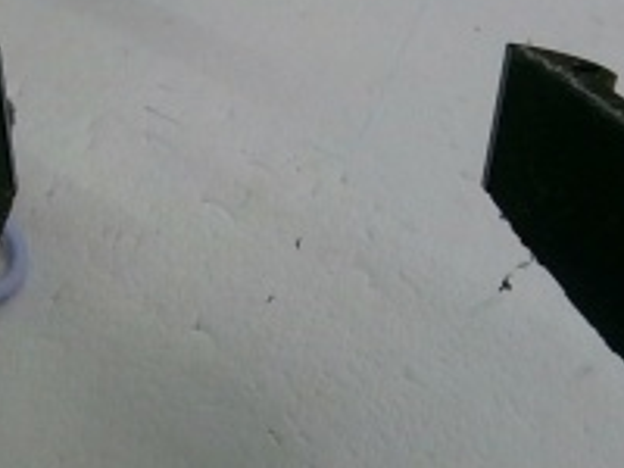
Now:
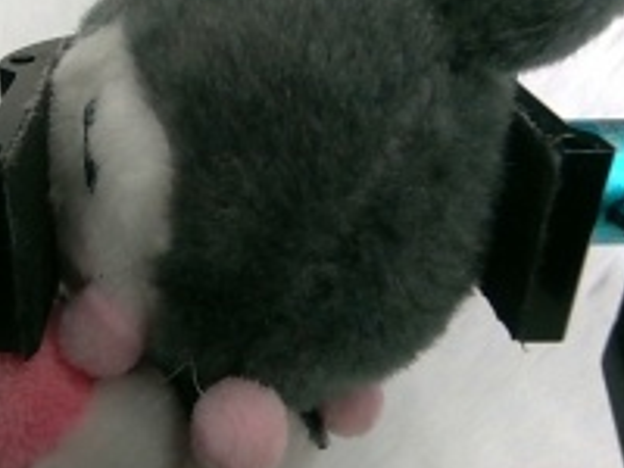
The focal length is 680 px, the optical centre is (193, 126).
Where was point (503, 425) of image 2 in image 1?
out of view
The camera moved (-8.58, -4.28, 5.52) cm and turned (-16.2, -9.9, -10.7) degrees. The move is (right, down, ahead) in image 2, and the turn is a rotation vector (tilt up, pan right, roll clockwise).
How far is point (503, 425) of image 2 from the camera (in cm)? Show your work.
In image 1: out of view, so can't triangulate
Estimated depth ≈ 12.0 cm
